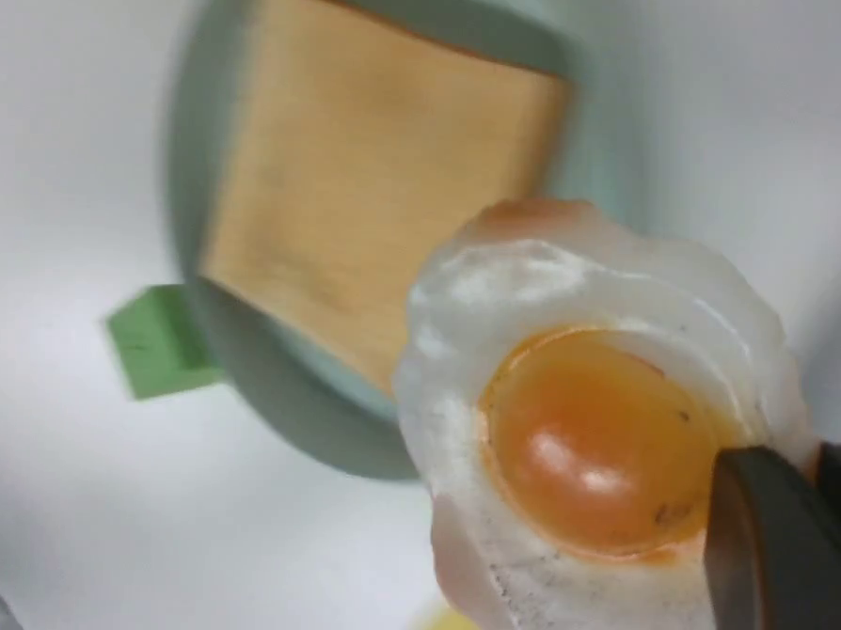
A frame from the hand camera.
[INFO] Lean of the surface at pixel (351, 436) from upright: 34°
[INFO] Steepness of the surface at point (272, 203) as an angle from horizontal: 1°
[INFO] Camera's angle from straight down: 36°
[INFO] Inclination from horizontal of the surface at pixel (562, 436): 17°
